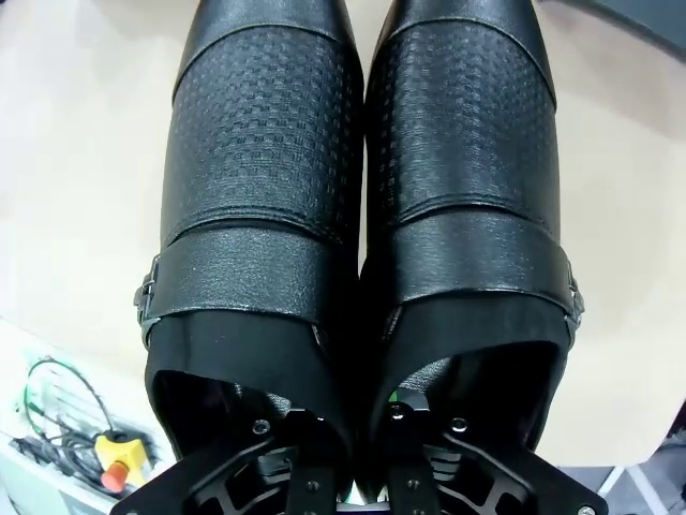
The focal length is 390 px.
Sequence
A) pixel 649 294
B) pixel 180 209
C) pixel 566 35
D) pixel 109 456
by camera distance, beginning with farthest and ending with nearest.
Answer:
pixel 109 456
pixel 649 294
pixel 566 35
pixel 180 209

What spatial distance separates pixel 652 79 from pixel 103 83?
1.614 ft

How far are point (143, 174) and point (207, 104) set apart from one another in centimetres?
22.7

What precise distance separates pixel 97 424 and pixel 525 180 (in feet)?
2.41

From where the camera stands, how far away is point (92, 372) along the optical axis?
0.53m

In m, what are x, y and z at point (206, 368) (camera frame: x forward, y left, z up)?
(0.091, 0.035, -0.026)

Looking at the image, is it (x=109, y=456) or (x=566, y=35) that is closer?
(x=566, y=35)

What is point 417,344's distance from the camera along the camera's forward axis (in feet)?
0.32

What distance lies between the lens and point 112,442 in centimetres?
50.2

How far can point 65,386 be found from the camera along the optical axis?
54.4cm

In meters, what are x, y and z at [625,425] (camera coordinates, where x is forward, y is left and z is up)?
(0.305, -0.295, -0.168)

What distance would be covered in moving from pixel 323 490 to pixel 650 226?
0.33 meters

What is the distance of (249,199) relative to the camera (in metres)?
0.11

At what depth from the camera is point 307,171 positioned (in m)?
0.11

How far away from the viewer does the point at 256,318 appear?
0.10 metres

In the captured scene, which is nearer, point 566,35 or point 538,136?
point 538,136

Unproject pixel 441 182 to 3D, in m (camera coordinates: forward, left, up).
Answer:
(0.107, -0.028, 0.024)

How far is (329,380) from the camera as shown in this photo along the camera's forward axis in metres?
0.10

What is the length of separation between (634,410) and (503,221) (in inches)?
14.29

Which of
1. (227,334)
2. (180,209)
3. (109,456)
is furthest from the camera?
(109,456)

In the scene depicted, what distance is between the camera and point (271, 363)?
93 millimetres

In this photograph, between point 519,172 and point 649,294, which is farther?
point 649,294

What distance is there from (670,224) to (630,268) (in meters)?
0.06
